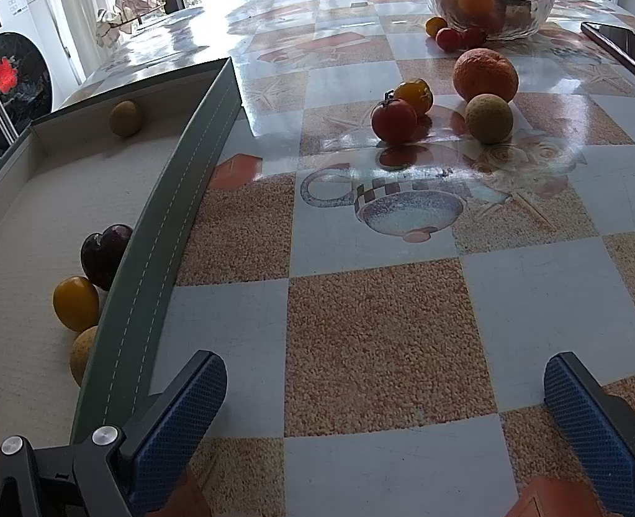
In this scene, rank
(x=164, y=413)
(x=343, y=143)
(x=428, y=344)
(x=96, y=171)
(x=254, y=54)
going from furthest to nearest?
(x=254, y=54)
(x=96, y=171)
(x=343, y=143)
(x=428, y=344)
(x=164, y=413)

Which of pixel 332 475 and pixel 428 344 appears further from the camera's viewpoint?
pixel 428 344

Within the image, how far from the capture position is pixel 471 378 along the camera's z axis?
10.8 centimetres

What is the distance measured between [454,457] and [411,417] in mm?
18

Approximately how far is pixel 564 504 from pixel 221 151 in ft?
0.745

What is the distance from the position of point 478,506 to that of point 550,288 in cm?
8.1

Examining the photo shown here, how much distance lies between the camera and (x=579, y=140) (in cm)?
16.8

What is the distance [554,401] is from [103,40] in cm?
184.0

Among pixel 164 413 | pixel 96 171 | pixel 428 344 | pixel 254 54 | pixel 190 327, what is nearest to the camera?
pixel 164 413

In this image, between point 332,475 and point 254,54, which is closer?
point 332,475

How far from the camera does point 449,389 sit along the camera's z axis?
4.24 inches

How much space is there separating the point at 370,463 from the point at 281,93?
230mm

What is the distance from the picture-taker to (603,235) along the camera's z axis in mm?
128

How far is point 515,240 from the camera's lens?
5.40 inches

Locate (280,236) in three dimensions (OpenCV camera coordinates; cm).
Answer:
(-1.6, -0.9, 16.2)

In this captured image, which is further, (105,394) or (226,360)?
(226,360)

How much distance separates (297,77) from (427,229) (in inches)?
6.93

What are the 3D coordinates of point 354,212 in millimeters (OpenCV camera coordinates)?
(15, -19, 162)

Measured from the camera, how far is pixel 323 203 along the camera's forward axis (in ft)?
0.555

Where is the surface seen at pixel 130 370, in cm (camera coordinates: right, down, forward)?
(-6.6, 3.8, 11.8)

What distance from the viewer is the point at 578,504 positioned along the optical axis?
73mm

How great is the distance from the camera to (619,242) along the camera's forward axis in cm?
12.5

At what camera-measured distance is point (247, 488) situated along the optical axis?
3.92 inches
